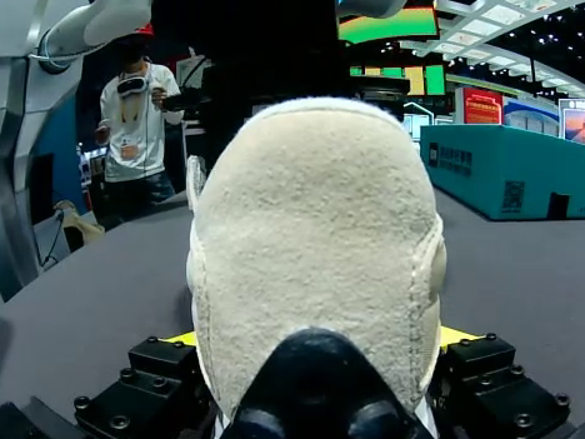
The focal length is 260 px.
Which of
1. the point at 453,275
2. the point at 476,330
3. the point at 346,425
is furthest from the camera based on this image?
the point at 453,275

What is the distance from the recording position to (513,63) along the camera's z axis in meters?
3.916

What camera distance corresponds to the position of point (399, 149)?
61mm

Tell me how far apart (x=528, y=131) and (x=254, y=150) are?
0.401 metres

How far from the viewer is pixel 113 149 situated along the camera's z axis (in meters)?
1.148

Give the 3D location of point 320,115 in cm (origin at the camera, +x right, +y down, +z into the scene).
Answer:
(0.6, -2.5, 6.1)

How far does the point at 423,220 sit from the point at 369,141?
0.078 ft

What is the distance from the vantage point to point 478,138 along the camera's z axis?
1.059ft

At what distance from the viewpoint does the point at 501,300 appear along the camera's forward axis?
0.146 meters

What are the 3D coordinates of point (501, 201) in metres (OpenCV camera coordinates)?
(0.294, -0.029, 0.289)

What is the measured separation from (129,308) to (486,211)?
45.2 centimetres

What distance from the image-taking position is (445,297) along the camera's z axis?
0.548 feet

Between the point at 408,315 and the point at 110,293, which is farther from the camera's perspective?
the point at 110,293

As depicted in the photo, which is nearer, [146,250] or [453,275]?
[453,275]

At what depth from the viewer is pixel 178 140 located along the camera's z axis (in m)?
1.886

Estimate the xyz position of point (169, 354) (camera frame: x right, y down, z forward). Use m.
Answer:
(-0.042, 0.043, 0.072)

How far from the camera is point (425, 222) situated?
0.061 m

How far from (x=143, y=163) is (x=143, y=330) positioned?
1355mm

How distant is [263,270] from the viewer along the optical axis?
59 mm

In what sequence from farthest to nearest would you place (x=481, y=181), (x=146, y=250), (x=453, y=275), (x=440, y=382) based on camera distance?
(x=481, y=181) > (x=146, y=250) > (x=453, y=275) > (x=440, y=382)

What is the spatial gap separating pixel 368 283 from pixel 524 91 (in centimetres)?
772.8

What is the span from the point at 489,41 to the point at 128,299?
23.823 ft

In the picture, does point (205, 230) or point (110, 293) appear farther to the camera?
point (110, 293)
